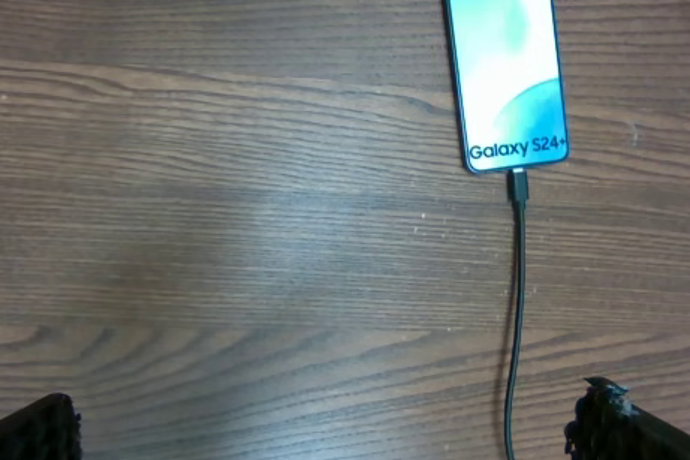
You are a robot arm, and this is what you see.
Input: What's the remaining forward stroke to the phone, in centimeters? Return JSON.
Output: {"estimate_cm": 28.0}
Input: Give me the side offset to the phone, measured from the fingertips. Answer in centimeters. Return JSON. Count left as positive.
Output: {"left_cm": -13.1}
Input: How big a vertical shift, in the tool frame, aims the gripper at the phone, in centimeters? Return JSON. Count down as positive.
Output: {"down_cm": -4.4}
